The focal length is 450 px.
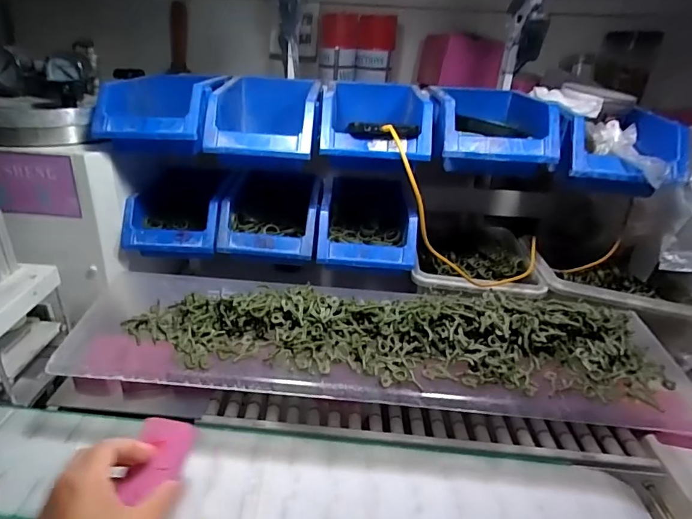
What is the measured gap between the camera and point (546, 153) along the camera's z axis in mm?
496

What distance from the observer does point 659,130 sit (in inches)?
21.38

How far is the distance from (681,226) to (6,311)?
2.488 feet

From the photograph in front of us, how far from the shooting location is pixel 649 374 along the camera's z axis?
46.0cm

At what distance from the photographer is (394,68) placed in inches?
33.49

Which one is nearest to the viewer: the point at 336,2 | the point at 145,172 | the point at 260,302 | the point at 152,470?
the point at 152,470

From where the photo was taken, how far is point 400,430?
1.634 ft

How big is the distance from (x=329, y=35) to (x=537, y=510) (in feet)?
2.45

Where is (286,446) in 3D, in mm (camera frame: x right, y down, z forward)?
(-62, 191, 450)

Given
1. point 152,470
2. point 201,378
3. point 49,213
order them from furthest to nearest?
point 49,213 > point 201,378 > point 152,470

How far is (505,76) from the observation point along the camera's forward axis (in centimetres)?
62.9

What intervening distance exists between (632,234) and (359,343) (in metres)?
0.40

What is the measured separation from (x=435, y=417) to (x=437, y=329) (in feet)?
0.41

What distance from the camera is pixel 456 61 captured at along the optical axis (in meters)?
0.76

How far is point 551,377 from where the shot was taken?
440 mm

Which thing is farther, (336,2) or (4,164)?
(336,2)

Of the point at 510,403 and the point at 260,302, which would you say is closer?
the point at 510,403

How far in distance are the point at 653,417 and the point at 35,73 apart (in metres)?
0.78

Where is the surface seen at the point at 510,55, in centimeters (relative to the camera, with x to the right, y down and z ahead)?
(21.1, -26.6, 61.3)

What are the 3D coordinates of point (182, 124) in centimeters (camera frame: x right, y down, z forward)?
(-18.4, -15.0, 48.9)

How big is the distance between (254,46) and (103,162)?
445 millimetres

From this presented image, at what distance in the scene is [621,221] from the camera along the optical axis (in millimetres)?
598

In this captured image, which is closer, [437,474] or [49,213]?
[437,474]
